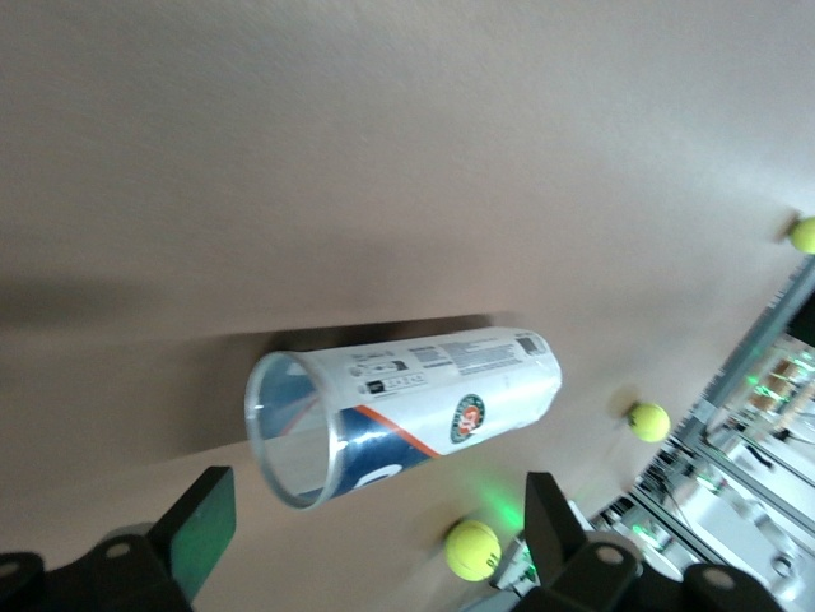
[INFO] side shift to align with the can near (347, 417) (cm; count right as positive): -1.9
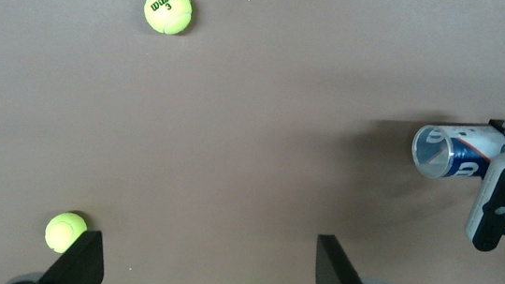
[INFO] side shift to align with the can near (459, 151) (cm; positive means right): 30.0
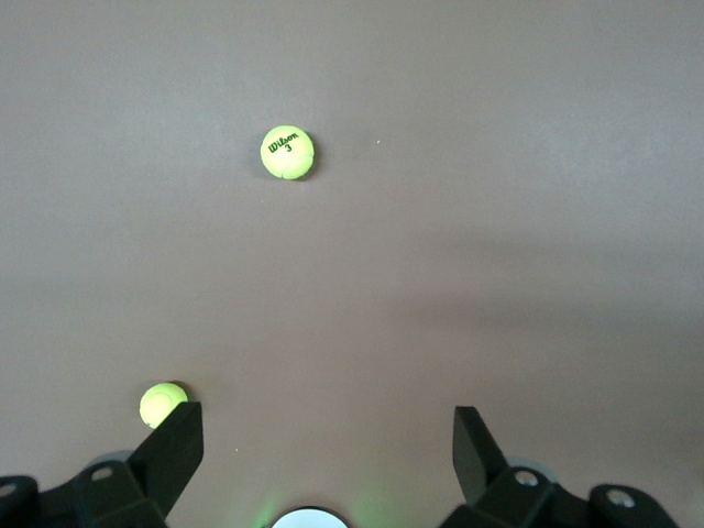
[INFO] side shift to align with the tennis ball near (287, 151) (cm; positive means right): -7.6
